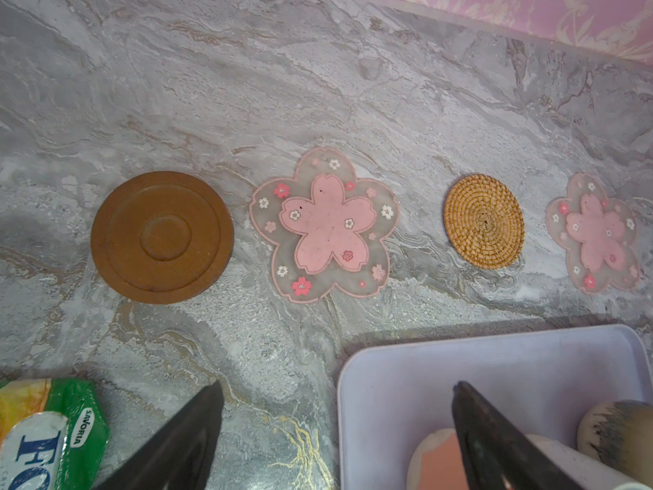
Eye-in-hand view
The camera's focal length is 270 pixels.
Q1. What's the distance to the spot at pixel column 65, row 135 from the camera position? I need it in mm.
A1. 252

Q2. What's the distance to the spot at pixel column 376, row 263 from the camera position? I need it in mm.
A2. 284

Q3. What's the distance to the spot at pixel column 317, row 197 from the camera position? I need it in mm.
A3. 284

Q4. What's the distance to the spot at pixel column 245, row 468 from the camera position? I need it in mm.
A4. 233

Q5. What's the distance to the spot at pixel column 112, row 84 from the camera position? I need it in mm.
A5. 268

